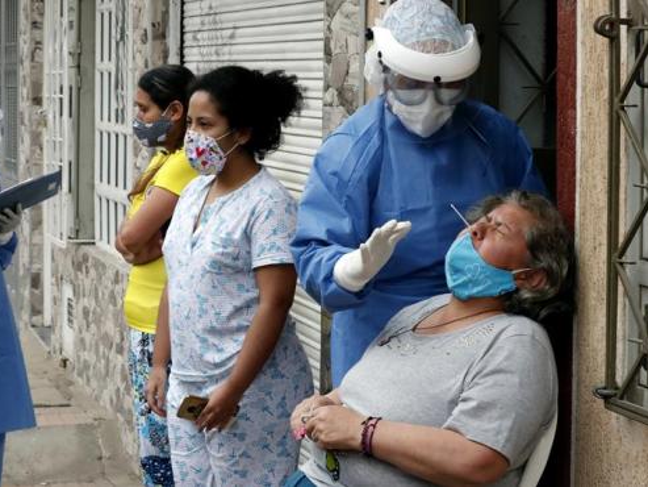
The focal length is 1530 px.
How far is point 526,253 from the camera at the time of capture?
10.4ft

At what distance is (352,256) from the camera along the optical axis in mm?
3215

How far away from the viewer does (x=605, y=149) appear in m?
3.17

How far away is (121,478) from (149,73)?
2401 mm

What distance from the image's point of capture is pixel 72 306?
9.01m

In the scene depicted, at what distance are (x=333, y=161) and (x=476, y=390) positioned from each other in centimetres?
75

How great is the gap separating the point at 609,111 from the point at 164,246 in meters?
1.72

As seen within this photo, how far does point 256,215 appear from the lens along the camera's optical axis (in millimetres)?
4243

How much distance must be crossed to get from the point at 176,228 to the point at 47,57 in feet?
18.8

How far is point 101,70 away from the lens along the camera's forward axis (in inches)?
336

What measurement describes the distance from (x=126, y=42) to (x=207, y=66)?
56.6 inches

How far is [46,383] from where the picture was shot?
9042 millimetres

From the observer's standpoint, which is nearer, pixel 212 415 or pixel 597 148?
pixel 597 148

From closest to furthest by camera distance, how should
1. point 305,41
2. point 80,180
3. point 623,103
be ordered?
1. point 623,103
2. point 305,41
3. point 80,180

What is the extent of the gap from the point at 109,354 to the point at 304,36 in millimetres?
3145

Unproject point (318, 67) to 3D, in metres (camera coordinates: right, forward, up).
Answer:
(-0.02, 5.11, 0.59)

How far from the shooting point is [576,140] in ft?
10.9

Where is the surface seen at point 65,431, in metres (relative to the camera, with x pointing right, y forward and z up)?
(-1.30, 7.65, -0.94)

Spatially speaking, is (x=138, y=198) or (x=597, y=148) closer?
(x=597, y=148)

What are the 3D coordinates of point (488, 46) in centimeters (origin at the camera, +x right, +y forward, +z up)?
(48, 452, 58)

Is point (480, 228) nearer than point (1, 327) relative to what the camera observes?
Yes

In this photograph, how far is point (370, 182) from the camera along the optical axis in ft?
11.4

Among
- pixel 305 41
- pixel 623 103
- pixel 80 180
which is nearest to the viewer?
pixel 623 103
